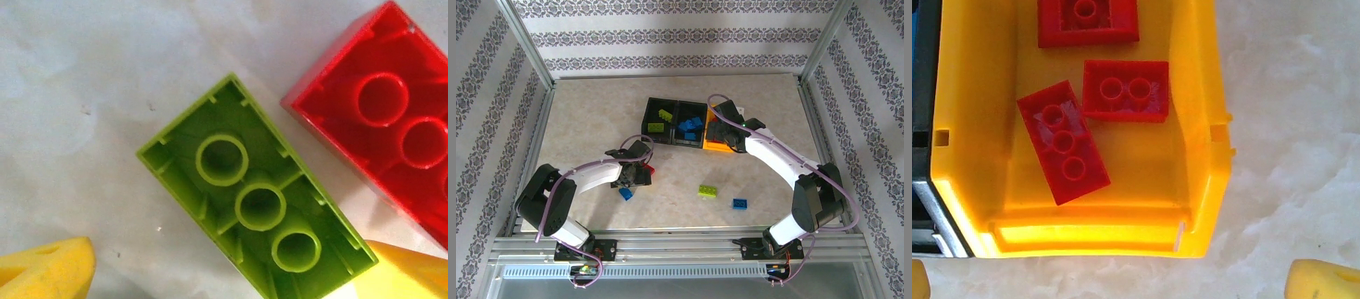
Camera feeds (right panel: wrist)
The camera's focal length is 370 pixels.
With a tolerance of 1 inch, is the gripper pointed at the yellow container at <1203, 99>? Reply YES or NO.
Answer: NO.
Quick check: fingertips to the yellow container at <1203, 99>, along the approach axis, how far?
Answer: Roughly 74 millimeters.
